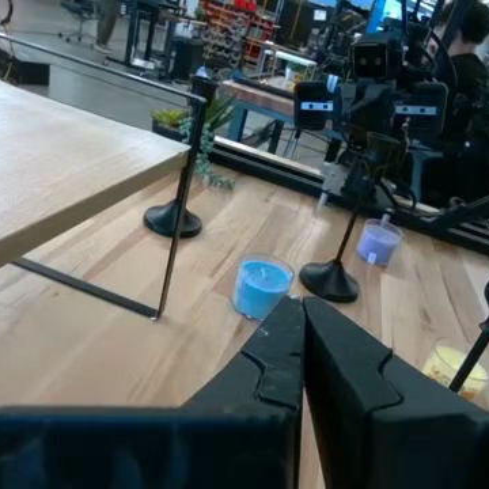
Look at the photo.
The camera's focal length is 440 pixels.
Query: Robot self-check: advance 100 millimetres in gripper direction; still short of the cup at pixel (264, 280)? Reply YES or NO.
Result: YES
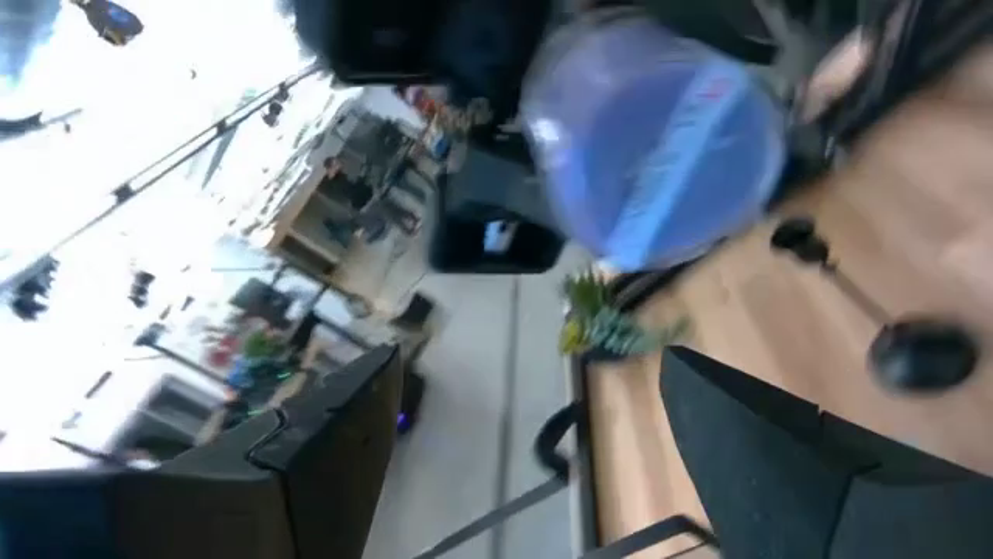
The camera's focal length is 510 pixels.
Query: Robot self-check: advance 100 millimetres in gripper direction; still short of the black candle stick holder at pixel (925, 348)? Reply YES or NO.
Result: YES
